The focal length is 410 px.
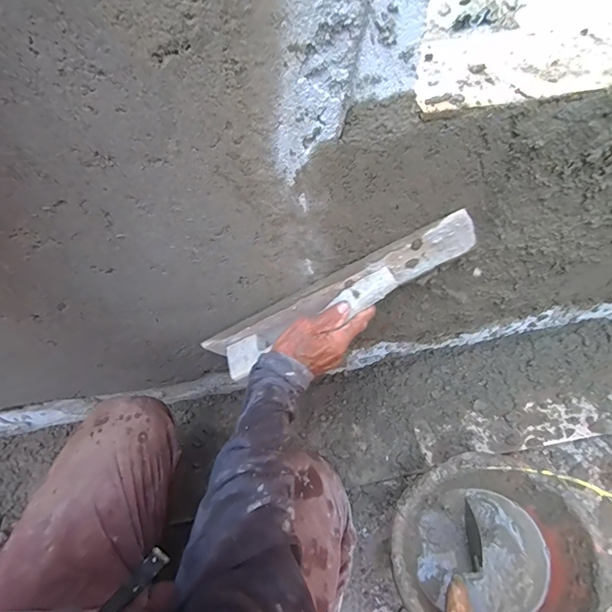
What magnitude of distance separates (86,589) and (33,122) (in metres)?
0.483

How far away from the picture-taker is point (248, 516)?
1.362ft

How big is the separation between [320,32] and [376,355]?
686 mm

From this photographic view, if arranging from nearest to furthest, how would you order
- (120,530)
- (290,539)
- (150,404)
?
(290,539) < (120,530) < (150,404)

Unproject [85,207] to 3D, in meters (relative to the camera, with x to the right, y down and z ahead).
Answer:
(-0.213, -0.095, 0.391)

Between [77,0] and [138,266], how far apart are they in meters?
0.270

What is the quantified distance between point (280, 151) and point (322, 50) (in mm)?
92

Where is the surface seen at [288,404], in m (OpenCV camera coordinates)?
(-0.022, 0.123, 0.506)

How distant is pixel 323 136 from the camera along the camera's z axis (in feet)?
1.232

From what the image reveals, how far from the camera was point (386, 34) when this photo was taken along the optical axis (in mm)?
325

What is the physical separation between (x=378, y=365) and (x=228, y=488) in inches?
20.73

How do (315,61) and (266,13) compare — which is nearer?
(266,13)

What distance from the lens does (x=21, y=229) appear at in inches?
15.74

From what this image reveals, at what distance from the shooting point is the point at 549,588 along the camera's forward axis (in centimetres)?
62.7

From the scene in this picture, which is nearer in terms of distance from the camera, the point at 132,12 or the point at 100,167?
the point at 132,12

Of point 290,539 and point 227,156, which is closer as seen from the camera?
point 227,156

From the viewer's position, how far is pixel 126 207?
0.399 metres

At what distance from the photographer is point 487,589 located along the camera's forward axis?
0.645m

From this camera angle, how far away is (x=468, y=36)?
0.445 metres

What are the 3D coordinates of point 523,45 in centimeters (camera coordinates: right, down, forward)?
(23.3, -27.8, 43.3)

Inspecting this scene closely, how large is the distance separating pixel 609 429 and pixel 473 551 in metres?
0.423

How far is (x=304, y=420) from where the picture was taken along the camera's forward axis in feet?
2.798

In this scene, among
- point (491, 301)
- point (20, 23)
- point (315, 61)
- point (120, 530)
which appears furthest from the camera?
point (491, 301)
